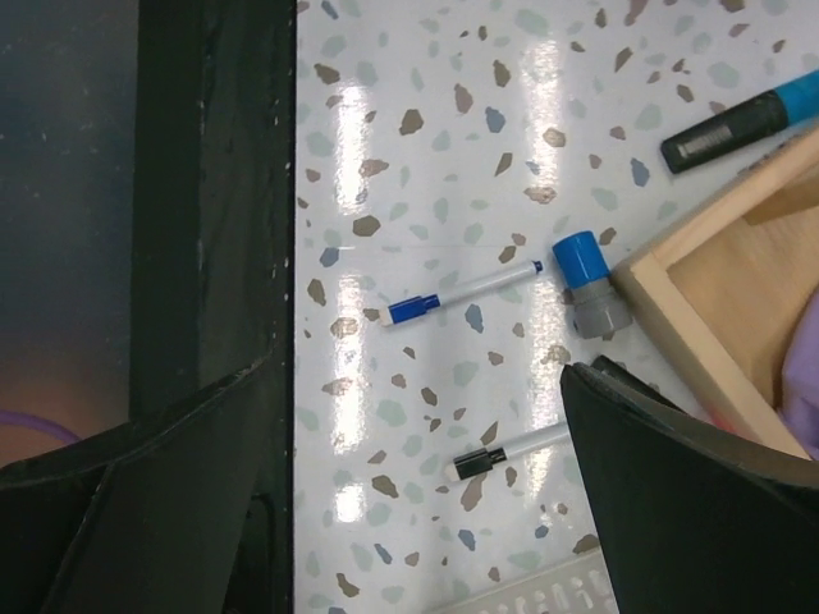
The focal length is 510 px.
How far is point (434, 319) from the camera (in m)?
0.341
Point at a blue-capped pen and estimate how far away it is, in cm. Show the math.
Location: (413, 307)
Opposite edges: (381, 318), (542, 265)
Apparent span = √((542 - 381)² + (318 - 265)²) = 169 px
True span ≈ 11.3 cm
Distance from the camera = focal length · true span / apparent span = 510 · 11.3 / 169 = 34.1 cm
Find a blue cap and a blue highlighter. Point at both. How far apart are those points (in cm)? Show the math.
Blue cap: at (579, 255), depth ≈ 31.0 cm
Blue highlighter: at (786, 105), depth ≈ 31.2 cm
Gap in the image plane ≈ 16.3 cm
Depth gap = 31.2 - 31.0 = 0.2 cm
Straight-line distance = √(gap in the image plane² + depth gap²) = √(16.3² + 0.2²) = 16.3 cm
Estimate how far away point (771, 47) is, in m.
0.329
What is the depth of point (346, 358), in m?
0.345
